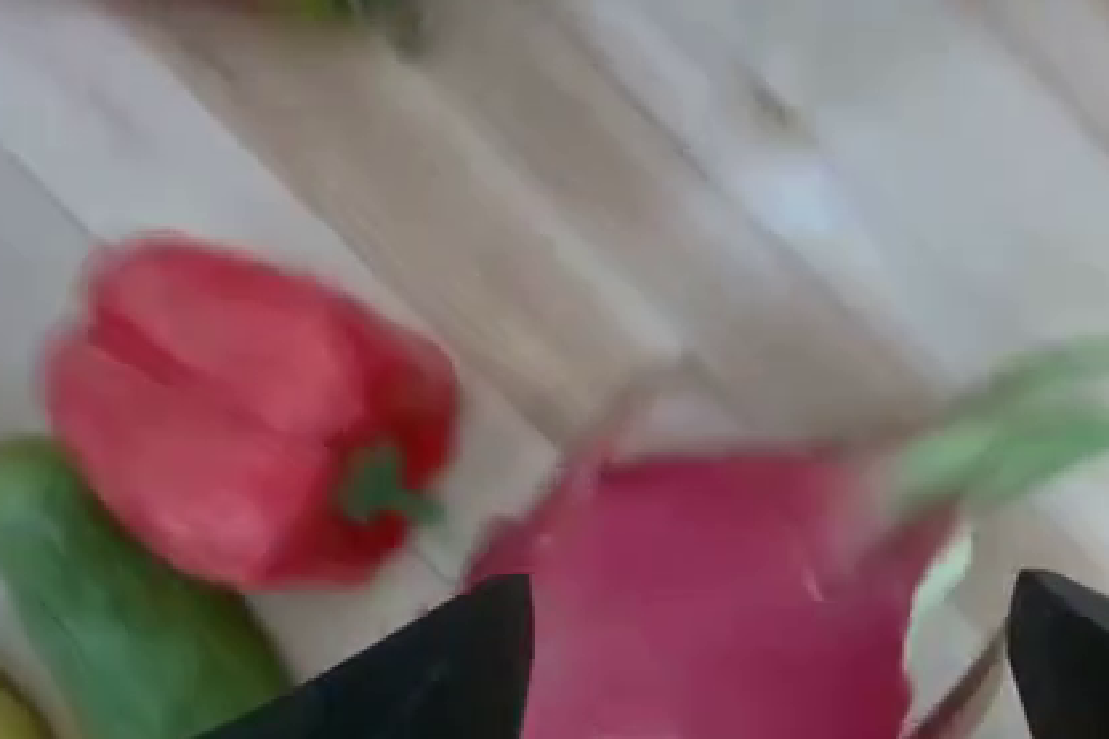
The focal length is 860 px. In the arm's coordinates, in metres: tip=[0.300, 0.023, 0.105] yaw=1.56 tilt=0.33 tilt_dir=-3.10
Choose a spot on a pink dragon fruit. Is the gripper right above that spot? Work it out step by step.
Pink dragon fruit: pixel (724, 655)
Spot straight below the gripper: (751, 555)
Error right in the picture ≈ -0.005 m
Error up in the picture ≈ -0.017 m
Picture right, in the arm's axes = (cos(yaw), sin(yaw)) = (cos(1.56), sin(1.56)) = (0.011, 1.000)
Picture up, in the arm's axes = (-sin(yaw), cos(yaw)) = (-1.000, 0.011)
Move = error right × picture right + error up × picture up = -0.005 × (0.011, 1.000) + (-0.017) × (-1.000, 0.011) = (0.017, -0.005) m
New position = tip + move = (0.300, 0.023) + (0.017, -0.005) = (0.317, 0.018) m
Distance to move = √(0.017² + (-0.005)²) = 0.018 m
Lined up (within 0.02 m)? 0.018 < 0.02, so yes
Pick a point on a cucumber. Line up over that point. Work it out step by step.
Cucumber: pixel (99, 604)
Spot straight below the gripper: (751, 555)
Error right in the picture ≈ -0.148 m
Error up in the picture ≈ -0.019 m
Picture right, in the arm's axes = (cos(yaw), sin(yaw)) = (cos(1.56), sin(1.56)) = (0.011, 1.000)
Picture up, in the arm's axes = (-sin(yaw), cos(yaw)) = (-1.000, 0.011)
Move = error right × picture right + error up × picture up = -0.148 × (0.011, 1.000) + (-0.019) × (-1.000, 0.011) = (0.017, -0.148) m
New position = tip + move = (0.300, 0.023) + (0.017, -0.148) = (0.317, -0.125) m
Distance to move = √(0.017² + (-0.148)²) = 0.149 m
Lined up before moving (within 0.02 m)? 0.149 ≥ 0.02, so no
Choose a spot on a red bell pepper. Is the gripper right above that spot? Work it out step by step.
Red bell pepper: pixel (232, 416)
Spot straight below the gripper: (751, 555)
Error right in the picture ≈ -0.103 m
Error up in the picture ≈ 0.025 m
Picture right, in the arm's axes = (cos(yaw), sin(yaw)) = (cos(1.56), sin(1.56)) = (0.011, 1.000)
Picture up, in the arm's axes = (-sin(yaw), cos(yaw)) = (-1.000, 0.011)
Move = error right × picture right + error up × picture up = -0.103 × (0.011, 1.000) + 0.025 × (-1.000, 0.011) = (-0.026, -0.103) m
New position = tip + move = (0.300, 0.023) + (-0.026, -0.103) = (0.274, -0.080) m
Distance to move = √((-0.026)² + (-0.103)²) = 0.106 m
Lined up (within 0.02 m)? 0.106 ≥ 0.02, so no
